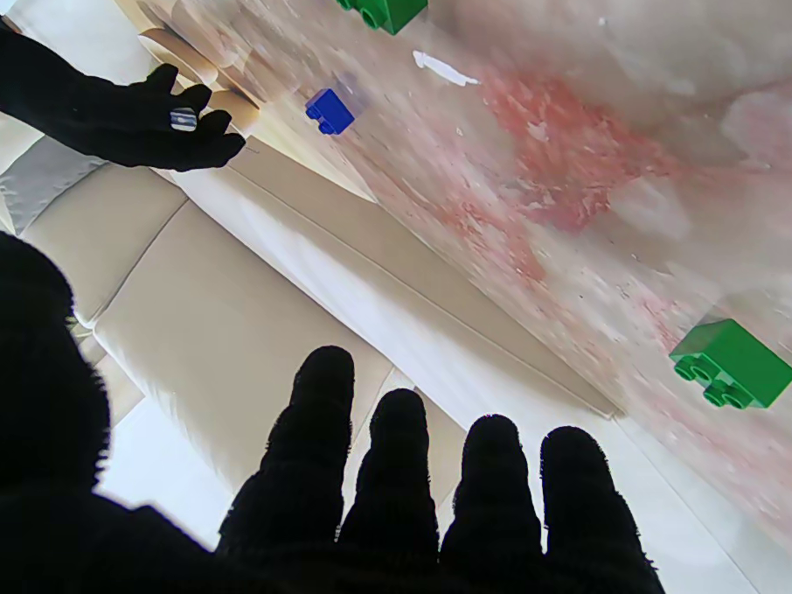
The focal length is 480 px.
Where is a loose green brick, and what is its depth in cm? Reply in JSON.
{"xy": [733, 365], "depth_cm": 19.2}
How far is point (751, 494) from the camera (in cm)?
35.3
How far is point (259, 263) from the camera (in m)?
0.595
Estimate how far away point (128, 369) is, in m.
0.566
